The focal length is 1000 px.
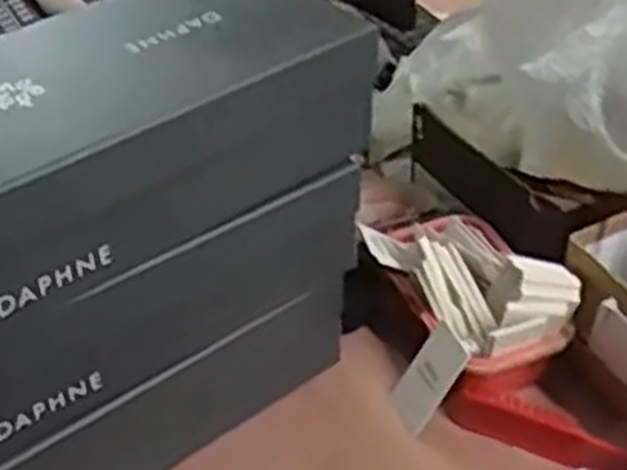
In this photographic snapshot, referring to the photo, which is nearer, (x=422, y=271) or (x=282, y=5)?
(x=282, y=5)

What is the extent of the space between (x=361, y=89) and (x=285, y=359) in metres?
0.215

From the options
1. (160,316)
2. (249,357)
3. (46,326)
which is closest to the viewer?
(46,326)

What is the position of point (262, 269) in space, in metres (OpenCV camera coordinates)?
(-0.035, 0.023, 0.676)

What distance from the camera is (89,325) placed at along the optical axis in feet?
1.968

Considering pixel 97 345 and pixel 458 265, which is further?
pixel 458 265

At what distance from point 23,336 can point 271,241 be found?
17.9cm

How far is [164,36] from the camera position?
0.625m

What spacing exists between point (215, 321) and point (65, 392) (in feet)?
0.368

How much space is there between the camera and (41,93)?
0.585 metres

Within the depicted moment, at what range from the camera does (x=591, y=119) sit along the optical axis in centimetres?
74.0

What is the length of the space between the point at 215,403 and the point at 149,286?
5.40 inches

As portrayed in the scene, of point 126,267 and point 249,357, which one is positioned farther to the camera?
point 249,357

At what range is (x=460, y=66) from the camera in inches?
35.57

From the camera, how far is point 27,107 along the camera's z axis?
58.0 centimetres

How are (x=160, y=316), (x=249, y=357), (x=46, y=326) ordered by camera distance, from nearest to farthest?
1. (x=46, y=326)
2. (x=160, y=316)
3. (x=249, y=357)

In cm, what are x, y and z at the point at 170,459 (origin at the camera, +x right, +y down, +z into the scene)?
(-10.2, 16.1, 71.6)

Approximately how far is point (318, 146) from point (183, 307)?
0.448 ft

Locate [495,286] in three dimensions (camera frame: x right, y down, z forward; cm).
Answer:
(13.6, 3.9, 76.2)

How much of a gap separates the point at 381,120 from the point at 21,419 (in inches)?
21.22

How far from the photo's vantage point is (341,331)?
0.779 meters

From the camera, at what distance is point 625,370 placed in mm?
917

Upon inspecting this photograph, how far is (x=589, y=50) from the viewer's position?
729 millimetres
